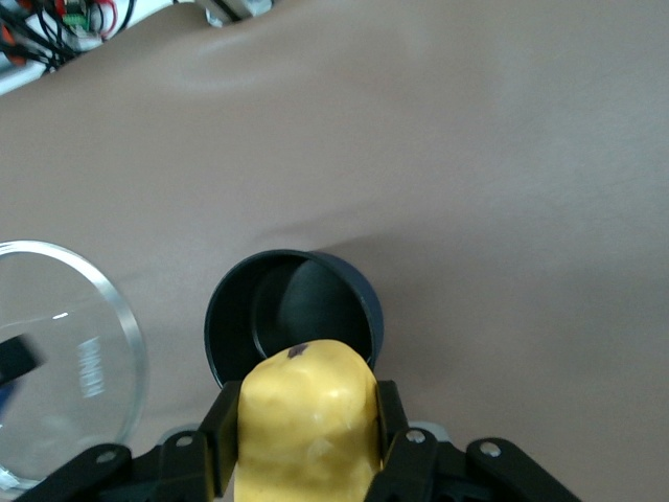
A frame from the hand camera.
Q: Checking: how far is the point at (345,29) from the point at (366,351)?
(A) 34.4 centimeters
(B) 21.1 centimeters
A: A
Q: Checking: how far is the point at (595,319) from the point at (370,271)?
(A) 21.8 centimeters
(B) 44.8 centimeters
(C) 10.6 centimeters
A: A
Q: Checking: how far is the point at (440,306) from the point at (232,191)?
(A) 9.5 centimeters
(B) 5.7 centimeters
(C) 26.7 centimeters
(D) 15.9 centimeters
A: C
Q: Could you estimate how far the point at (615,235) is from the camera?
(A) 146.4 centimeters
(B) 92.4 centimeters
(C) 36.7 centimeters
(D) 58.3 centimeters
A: C
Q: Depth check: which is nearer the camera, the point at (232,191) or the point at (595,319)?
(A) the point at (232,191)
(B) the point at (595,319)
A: B
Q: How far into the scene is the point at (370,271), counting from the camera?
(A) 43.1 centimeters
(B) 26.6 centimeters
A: A
